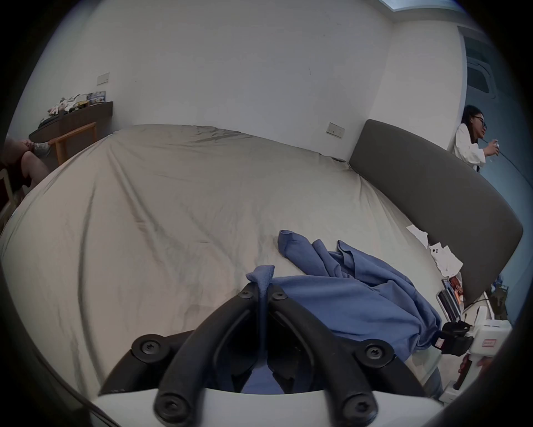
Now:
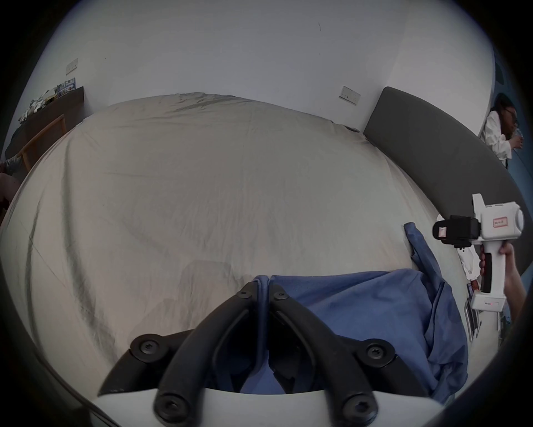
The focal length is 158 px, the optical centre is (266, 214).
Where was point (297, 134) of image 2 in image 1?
[283, 164]
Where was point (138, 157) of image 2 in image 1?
[179, 169]
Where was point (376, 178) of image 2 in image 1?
[342, 194]
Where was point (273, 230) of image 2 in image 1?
[254, 209]
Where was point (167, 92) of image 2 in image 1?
[186, 122]
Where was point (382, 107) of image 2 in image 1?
[364, 138]
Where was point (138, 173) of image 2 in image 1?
[181, 178]
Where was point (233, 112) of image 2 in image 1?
[239, 146]
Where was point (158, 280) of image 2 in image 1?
[196, 220]
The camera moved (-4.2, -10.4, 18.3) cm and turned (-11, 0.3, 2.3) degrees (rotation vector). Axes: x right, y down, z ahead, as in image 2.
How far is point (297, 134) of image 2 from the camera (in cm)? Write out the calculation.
Same point in image 1: (283, 164)
Lens distortion: too large to triangulate
Estimated depth: about 49.3 cm
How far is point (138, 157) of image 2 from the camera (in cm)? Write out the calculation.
Same point in image 1: (179, 169)
Lens distortion: too large to triangulate
Estimated depth: about 23.3 cm
